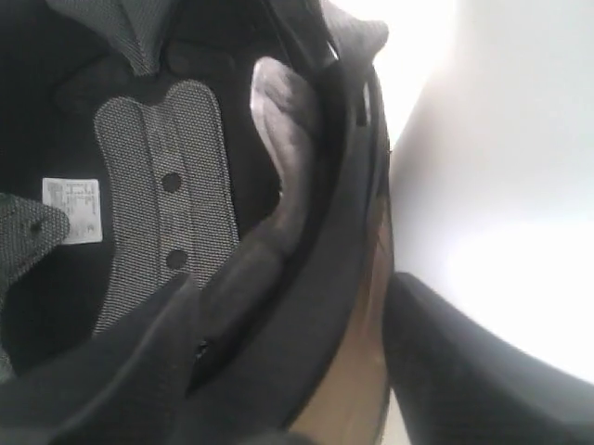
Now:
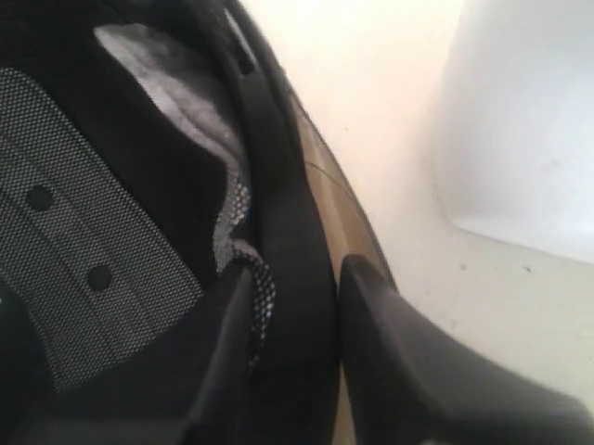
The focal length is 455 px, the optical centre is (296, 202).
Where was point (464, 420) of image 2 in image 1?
on the gripper
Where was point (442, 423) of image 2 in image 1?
on the gripper
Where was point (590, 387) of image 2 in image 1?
out of view
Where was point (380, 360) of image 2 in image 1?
on the gripper
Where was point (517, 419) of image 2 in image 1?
on the gripper
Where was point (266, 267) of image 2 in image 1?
moved
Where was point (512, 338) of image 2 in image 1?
out of view
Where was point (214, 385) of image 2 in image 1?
on the gripper
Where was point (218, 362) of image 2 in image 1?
on the gripper
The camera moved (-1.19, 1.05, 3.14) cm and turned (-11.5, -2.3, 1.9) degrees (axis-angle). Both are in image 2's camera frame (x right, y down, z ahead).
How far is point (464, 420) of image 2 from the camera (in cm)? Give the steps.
In image 1: it moves with the camera, so can't triangulate
Depth by eye ≈ 5.5 cm
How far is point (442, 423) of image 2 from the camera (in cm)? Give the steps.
In image 1: it moves with the camera, so can't triangulate
Depth by eye ≈ 5.4 cm
